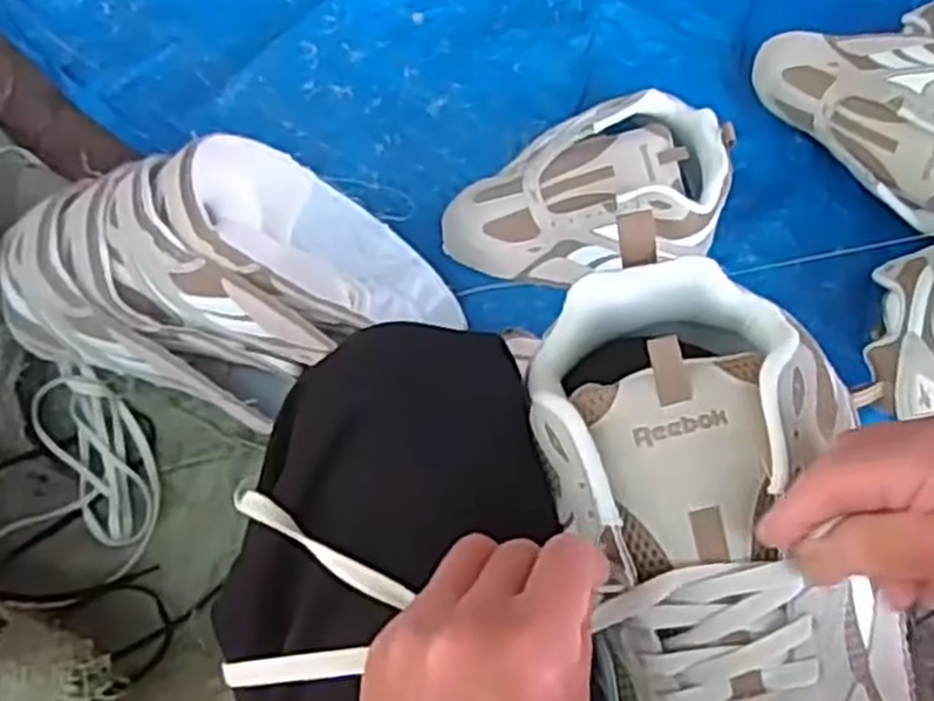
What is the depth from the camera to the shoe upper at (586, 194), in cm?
74.0
